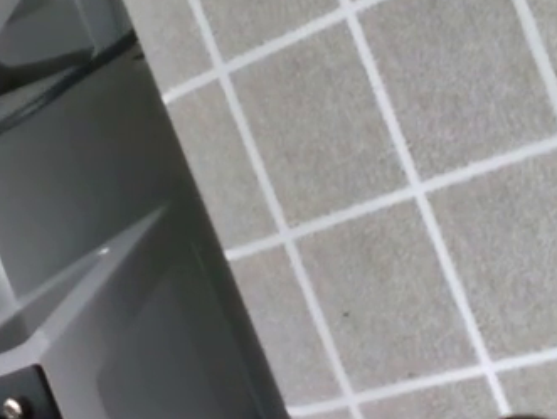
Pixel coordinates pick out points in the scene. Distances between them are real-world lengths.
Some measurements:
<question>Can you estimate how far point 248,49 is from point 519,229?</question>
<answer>~6.5 centimeters</answer>
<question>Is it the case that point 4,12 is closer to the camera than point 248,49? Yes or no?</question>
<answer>No</answer>
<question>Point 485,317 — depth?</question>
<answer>~20.3 centimeters</answer>
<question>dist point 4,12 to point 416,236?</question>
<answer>~15.7 centimeters</answer>
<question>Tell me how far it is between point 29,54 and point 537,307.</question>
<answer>~19.7 centimeters</answer>
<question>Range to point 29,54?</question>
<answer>~33.0 centimeters</answer>
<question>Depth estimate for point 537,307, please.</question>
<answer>~19.9 centimeters</answer>
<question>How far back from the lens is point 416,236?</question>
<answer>~20.6 centimeters</answer>
